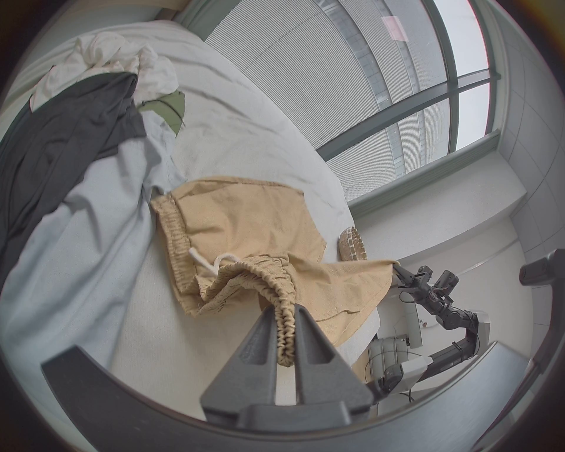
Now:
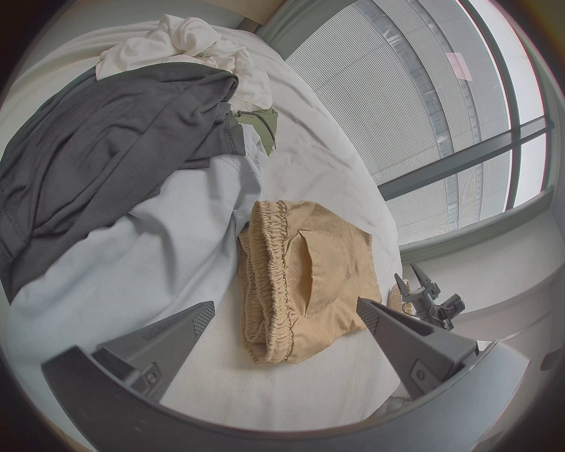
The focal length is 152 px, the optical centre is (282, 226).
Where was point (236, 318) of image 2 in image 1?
[164, 273]
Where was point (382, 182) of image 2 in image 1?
[322, 144]
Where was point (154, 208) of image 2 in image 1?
[80, 190]
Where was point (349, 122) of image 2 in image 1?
[276, 91]
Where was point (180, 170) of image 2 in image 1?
[96, 160]
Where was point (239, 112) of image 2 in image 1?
[143, 102]
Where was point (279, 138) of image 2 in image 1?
[189, 116]
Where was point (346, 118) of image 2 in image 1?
[273, 87]
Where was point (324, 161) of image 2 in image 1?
[243, 130]
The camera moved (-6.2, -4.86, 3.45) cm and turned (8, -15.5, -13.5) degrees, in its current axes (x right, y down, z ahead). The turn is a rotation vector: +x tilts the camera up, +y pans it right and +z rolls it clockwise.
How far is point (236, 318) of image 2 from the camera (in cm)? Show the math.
In image 1: (164, 273)
Lens distortion: too large to triangulate
Estimated depth ≈ 14.4 cm
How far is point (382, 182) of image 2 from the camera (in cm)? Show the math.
In image 1: (322, 144)
Lens distortion: too large to triangulate
Estimated depth ≈ 124.2 cm
